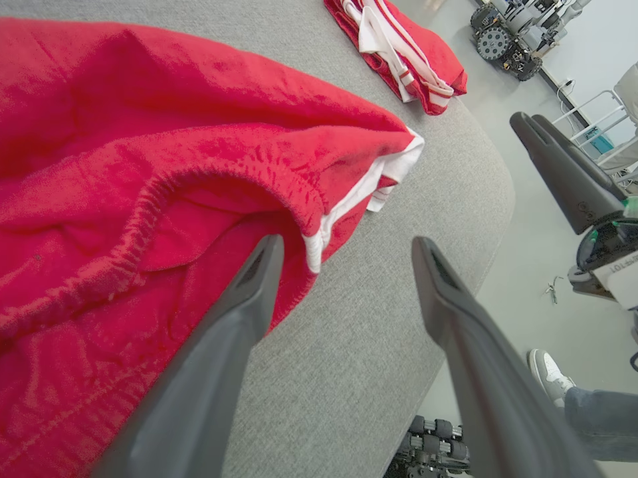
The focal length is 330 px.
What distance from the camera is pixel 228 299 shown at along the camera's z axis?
0.266ft

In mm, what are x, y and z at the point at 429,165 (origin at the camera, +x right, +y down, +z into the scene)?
(111, -74, 313)

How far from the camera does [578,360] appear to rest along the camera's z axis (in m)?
1.003

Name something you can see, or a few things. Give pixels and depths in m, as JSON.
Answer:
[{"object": "garment", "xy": [111, 166], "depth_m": 0.118}, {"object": "shoe", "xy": [549, 374], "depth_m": 0.782}]

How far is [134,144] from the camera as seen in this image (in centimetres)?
12.1

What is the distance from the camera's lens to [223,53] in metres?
0.136

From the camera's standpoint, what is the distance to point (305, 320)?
0.172 meters

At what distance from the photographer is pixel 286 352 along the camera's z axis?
161 mm

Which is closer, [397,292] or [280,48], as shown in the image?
[397,292]

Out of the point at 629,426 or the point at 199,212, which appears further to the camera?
the point at 629,426

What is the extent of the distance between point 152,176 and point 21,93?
0.043 m

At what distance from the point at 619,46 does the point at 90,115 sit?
3.655 metres

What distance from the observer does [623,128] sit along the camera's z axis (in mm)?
2233

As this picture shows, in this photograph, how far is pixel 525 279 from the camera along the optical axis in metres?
1.061

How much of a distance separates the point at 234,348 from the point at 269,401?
9.1cm

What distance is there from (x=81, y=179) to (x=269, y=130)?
2.88 inches

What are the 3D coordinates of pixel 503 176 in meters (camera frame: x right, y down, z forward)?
(0.265, -0.090, 0.440)

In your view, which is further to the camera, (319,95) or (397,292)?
(397,292)
